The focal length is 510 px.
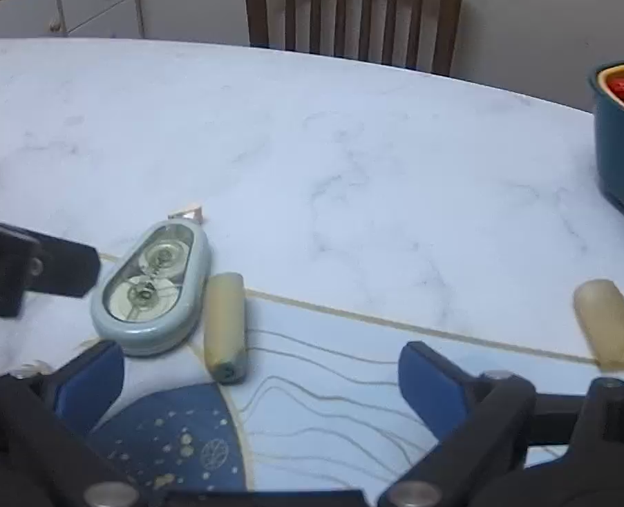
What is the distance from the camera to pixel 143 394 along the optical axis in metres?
0.208

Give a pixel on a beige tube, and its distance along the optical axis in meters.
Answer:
(226, 325), 0.212 meters

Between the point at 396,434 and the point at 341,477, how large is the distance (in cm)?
3.0

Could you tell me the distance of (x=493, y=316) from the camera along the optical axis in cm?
24.5

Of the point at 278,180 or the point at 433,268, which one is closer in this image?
the point at 433,268

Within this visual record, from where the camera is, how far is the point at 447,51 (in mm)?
959

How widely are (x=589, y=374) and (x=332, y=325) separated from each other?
0.129 meters

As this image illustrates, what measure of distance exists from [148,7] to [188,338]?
117.1 centimetres

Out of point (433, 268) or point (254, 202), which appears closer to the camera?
point (433, 268)

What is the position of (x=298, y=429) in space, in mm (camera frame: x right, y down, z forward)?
(-5, 71, 199)

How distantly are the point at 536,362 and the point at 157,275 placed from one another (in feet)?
0.610

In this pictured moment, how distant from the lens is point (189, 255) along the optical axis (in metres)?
0.249

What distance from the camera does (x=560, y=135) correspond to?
0.378m

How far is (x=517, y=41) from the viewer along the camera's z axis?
3.271ft

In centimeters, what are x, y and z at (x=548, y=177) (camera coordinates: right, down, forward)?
(16.8, -5.2, 33.5)

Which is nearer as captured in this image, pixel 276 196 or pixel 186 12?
pixel 276 196

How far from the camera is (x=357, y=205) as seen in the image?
1.000 ft

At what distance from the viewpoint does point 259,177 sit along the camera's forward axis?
0.324 meters
